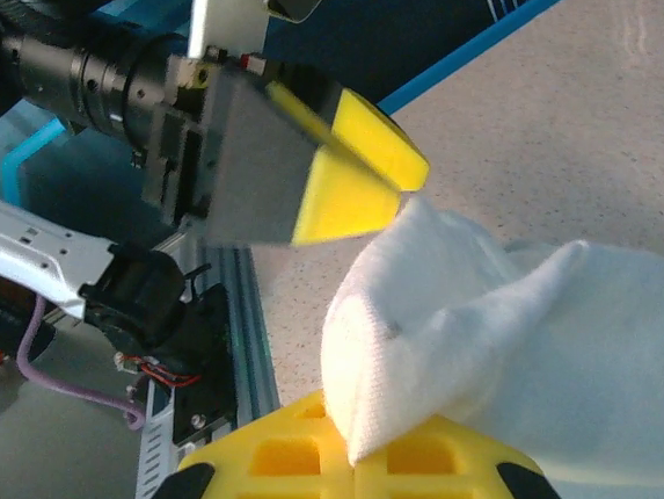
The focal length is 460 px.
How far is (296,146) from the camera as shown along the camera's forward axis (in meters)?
0.14

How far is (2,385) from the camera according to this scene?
2.418ft

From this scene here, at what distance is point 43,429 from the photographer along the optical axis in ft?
1.94

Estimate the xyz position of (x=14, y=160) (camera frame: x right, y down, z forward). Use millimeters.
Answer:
(-438, -122, 633)

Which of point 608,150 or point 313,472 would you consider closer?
point 313,472

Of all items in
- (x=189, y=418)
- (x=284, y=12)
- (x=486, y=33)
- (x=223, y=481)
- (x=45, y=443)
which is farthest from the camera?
(x=486, y=33)

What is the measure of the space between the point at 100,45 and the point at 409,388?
206mm

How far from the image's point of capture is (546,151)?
441mm

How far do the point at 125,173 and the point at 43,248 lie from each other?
0.33 meters

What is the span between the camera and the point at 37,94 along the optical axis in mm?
215

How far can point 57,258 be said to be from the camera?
39.5 cm

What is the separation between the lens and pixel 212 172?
0.16 meters

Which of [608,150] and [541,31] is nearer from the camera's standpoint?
[608,150]

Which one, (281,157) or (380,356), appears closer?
(380,356)

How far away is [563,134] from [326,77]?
0.32 metres

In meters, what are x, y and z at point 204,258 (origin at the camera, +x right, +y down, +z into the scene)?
(-0.184, 0.013, 0.664)

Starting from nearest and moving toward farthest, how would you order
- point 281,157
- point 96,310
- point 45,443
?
point 281,157 → point 96,310 → point 45,443

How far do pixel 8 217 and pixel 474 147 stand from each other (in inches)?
18.11

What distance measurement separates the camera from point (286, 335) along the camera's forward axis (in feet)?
1.52

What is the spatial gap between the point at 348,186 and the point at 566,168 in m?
0.34

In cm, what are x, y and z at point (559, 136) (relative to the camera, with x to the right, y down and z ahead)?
(22.9, -11.4, 44.7)

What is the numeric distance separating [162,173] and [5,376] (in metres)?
0.78

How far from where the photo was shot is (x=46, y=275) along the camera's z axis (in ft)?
1.28
